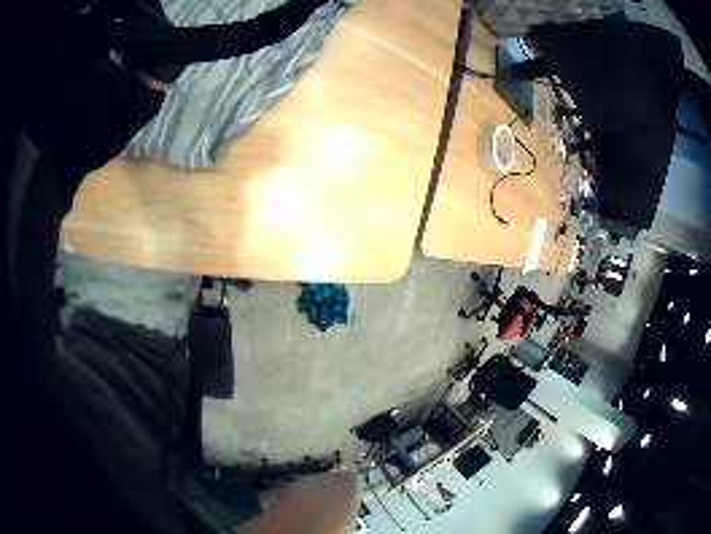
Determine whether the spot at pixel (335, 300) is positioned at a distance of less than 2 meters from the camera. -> Yes
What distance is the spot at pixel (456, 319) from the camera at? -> About 190.9 centimeters
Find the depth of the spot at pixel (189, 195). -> About 18.5 centimeters
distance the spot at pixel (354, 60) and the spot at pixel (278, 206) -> About 21.1 centimeters
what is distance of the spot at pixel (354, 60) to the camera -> About 18.5 centimeters
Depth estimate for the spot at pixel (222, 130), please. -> About 15.8 centimeters
